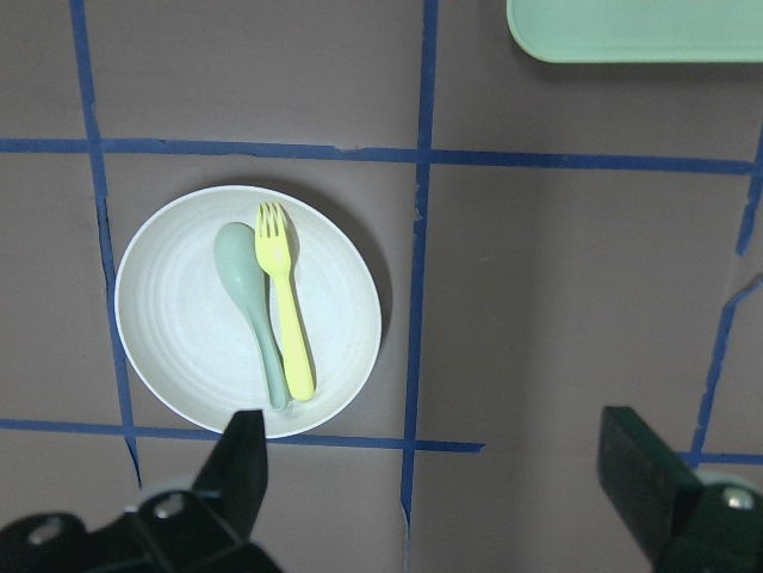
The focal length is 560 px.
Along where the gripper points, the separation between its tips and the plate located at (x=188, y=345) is 27.2 cm.
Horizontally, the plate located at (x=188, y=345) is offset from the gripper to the left.
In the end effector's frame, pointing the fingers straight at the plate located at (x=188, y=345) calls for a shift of 17.8 cm left and 6.8 cm down.
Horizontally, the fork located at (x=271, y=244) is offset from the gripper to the left.
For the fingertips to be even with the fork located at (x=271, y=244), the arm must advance 25.0 cm.
